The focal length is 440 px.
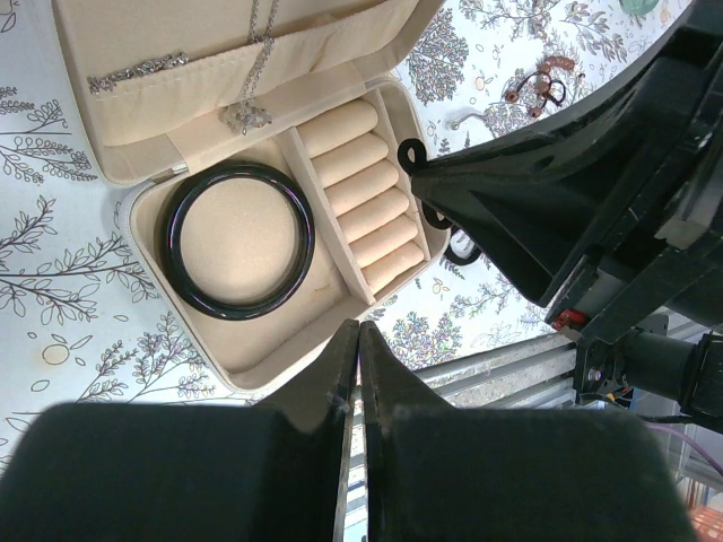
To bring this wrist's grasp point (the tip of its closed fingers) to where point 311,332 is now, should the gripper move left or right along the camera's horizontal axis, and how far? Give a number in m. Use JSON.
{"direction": "left", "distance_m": 0.025}

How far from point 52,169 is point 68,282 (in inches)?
1.78

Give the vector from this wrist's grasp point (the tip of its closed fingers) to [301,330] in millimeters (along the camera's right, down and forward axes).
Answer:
(-31, 11, 93)

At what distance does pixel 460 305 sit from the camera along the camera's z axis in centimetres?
32.3

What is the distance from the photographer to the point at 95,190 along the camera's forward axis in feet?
0.59

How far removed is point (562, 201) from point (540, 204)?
0.40 inches

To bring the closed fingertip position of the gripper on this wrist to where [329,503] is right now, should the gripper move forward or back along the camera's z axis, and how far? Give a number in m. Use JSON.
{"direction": "back", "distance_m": 0.086}

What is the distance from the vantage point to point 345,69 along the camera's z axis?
8.25 inches

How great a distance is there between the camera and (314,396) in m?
0.08

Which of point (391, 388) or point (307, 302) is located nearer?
point (391, 388)

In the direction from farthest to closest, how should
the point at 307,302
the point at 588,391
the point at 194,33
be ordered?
1. the point at 588,391
2. the point at 307,302
3. the point at 194,33

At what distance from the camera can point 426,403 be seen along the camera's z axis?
79mm

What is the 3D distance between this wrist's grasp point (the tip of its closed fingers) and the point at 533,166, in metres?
0.08

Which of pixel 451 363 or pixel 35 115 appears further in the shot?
pixel 451 363

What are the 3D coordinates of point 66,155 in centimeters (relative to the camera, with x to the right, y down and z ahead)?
(-11.8, -4.8, 17.2)

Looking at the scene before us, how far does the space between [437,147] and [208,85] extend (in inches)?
6.60

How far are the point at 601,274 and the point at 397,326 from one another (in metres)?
0.17

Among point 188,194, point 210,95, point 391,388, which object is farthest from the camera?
point 188,194

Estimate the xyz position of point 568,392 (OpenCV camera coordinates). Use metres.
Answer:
(0.205, 0.115, 0.436)

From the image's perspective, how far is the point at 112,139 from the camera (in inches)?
5.79

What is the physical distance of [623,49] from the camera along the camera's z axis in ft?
1.31

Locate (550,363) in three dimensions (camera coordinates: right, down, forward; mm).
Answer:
(175, 81, 410)

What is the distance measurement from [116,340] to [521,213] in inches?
6.97

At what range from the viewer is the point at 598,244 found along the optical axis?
0.13 m

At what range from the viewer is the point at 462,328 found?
1.078 feet

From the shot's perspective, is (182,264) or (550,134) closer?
(550,134)

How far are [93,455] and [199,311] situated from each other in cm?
17.9
